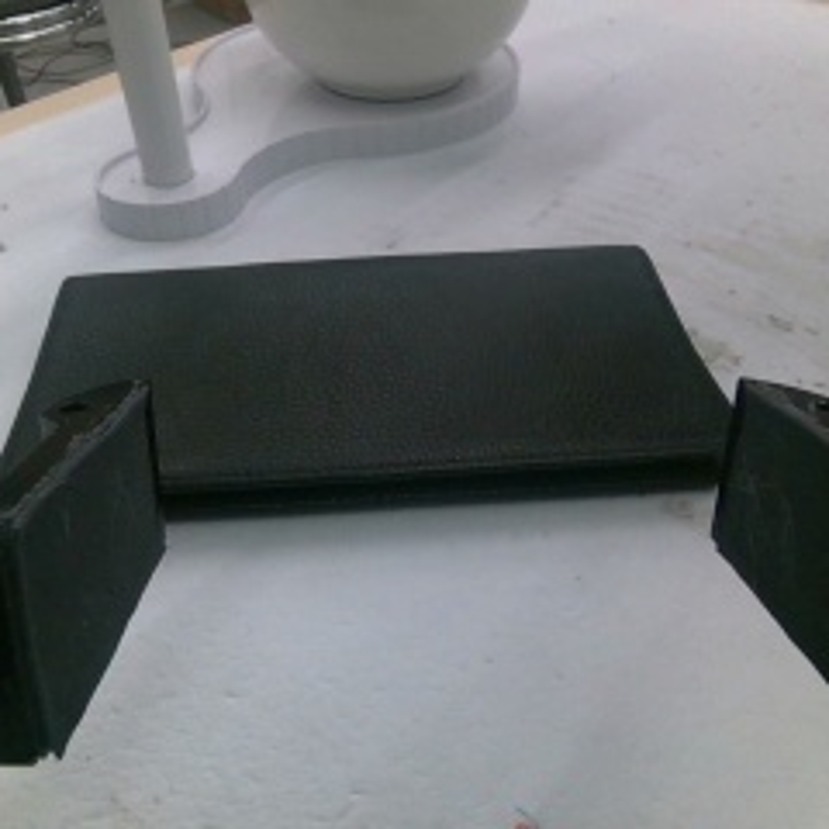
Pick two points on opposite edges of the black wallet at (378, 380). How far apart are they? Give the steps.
Actual size ≈ 18.7 cm
Edges: (25, 399), (701, 363)
Size in the image = √((701 - 25)² + (399 - 363)²) = 677 px
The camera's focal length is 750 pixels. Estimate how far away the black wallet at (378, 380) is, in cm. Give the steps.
Distance from the camera = focal length · actual size / size in the image = 750 · 18.7 / 677 = 20.7 cm
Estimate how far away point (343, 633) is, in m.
0.170
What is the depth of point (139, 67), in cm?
26.9
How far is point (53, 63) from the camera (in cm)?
205.2
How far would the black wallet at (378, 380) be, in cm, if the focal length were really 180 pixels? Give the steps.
Distance from the camera = focal length · actual size / size in the image = 180 · 18.7 / 677 = 5.0 cm
